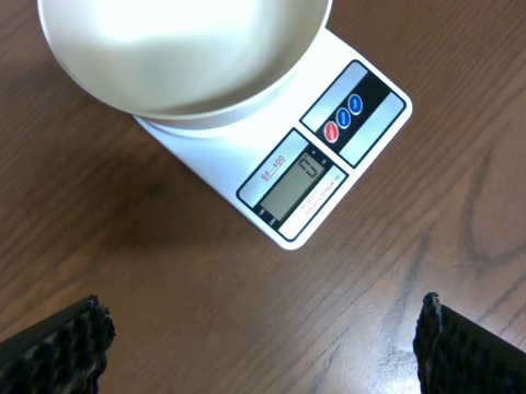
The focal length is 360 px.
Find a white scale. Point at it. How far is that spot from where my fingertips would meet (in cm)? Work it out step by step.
Where the fingertips would meet: pixel (262, 323), depth ≈ 9.5 cm
White scale: pixel (283, 160), depth ≈ 26.3 cm
Forward = object depth - fingertip depth = 26.3 - 9.5 = 16.8 cm
Right of the fingertips ≈ 1.3 cm
Down from the fingertips ≈ -6.1 cm
Straight-line distance = sqrt(forward^2 + right^2 + down^2) = sqrt(16.8^2 + 1.3^2 + (-6.1)^2) = 17.9 cm
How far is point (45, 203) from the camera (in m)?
0.284
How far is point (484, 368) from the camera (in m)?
0.075
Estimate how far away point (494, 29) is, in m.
0.294
